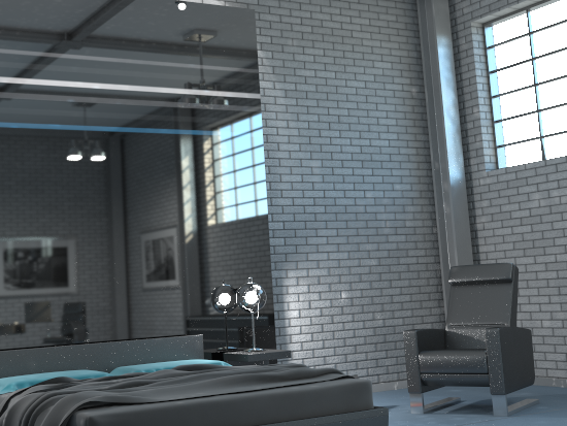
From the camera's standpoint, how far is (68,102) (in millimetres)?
7114

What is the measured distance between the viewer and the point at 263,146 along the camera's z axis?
318 inches

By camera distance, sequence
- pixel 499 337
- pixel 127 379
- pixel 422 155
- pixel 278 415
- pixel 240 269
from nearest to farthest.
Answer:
1. pixel 278 415
2. pixel 127 379
3. pixel 499 337
4. pixel 240 269
5. pixel 422 155

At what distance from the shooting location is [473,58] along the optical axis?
359 inches

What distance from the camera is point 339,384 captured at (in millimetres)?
5462

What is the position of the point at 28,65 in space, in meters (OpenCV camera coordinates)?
(-1.99, -1.15, 6.96)

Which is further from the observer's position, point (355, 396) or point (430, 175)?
point (430, 175)

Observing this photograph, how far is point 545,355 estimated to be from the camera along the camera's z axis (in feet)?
27.8

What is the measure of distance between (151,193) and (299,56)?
2139mm

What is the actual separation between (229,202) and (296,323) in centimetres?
129

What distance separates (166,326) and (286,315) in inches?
49.5

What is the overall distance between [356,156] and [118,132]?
2.53 m

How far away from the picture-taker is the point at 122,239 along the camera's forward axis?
7.25m

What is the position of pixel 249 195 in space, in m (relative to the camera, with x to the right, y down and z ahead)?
(-0.29, -0.15, 7.94)

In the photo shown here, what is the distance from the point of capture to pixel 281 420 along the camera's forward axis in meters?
5.18

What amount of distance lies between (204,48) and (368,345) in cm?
313

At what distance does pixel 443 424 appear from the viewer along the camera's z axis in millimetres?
6511

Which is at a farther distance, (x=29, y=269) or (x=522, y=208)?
(x=522, y=208)

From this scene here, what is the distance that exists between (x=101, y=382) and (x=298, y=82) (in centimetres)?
385

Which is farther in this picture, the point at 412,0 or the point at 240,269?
the point at 412,0

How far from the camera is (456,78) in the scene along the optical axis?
933 centimetres

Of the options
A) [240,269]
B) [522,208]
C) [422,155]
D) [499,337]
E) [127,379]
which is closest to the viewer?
[127,379]

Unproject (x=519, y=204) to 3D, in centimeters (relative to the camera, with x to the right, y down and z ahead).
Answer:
(218, -8, 867)
